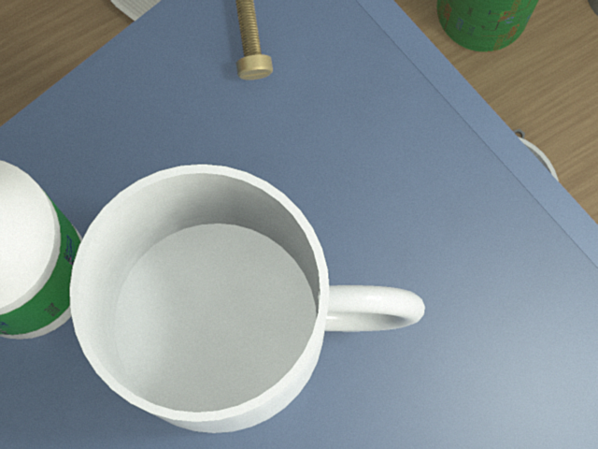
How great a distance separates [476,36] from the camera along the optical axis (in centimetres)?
100.2

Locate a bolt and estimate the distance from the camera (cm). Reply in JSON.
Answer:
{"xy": [250, 44], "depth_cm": 55.3}

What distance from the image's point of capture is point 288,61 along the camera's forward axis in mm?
564

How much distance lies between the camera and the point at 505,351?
21.21 inches

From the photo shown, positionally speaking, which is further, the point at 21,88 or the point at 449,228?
the point at 21,88

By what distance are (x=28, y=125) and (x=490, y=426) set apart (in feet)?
0.759

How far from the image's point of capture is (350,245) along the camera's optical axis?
54.8 centimetres

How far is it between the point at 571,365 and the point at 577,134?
1.697 feet

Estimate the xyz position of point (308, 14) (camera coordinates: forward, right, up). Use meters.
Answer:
(0.568, 0.004, 0.091)

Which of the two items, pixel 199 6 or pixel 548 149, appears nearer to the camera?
pixel 199 6

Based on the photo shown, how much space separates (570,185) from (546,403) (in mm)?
507

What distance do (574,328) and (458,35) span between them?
51.4cm

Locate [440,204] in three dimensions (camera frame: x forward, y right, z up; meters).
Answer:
(0.551, 0.060, 0.008)

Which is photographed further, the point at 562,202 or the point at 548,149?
the point at 548,149

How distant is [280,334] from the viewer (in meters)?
0.536

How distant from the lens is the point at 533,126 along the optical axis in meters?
1.028

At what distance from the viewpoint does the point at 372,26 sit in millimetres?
567

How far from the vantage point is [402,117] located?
1.833 feet
